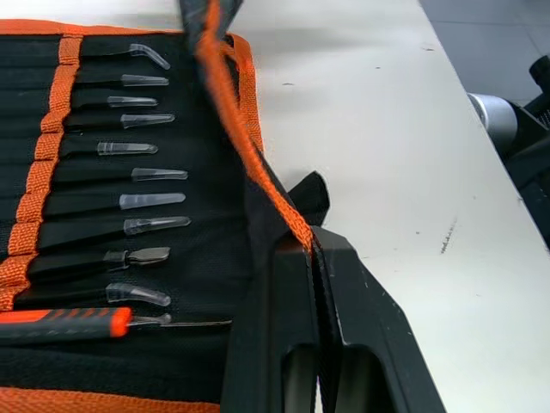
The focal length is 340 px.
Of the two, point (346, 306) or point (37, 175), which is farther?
point (37, 175)

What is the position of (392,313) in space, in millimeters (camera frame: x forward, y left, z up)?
(64, -22, -21)

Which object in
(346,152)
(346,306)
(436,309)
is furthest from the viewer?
(346,152)

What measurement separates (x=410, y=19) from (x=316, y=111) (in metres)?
0.126

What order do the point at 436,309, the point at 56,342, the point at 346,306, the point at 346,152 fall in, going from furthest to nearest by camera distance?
the point at 346,152 → the point at 436,309 → the point at 56,342 → the point at 346,306

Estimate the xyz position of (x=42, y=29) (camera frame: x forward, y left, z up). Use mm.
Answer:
(195, 136, 102)

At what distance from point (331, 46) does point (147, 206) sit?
16.5cm

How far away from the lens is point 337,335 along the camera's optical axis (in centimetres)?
5.9

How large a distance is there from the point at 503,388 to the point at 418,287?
4.7 centimetres

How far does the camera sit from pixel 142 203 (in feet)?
0.471

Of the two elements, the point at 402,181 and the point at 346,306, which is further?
the point at 402,181

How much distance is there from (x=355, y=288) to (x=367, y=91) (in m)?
0.171

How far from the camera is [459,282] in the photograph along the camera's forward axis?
150 mm

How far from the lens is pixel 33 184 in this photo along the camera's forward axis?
143mm

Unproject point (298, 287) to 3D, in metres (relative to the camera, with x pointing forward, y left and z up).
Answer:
(0.066, -0.005, -0.016)

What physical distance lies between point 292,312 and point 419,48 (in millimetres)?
236

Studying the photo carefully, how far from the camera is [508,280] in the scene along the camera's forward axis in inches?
5.93

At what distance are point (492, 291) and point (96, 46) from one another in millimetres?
240

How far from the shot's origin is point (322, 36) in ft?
0.765

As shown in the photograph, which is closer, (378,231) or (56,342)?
(56,342)

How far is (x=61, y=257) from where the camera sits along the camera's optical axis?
0.129 m

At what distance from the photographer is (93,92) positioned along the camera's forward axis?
6.81 inches

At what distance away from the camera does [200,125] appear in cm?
16.8
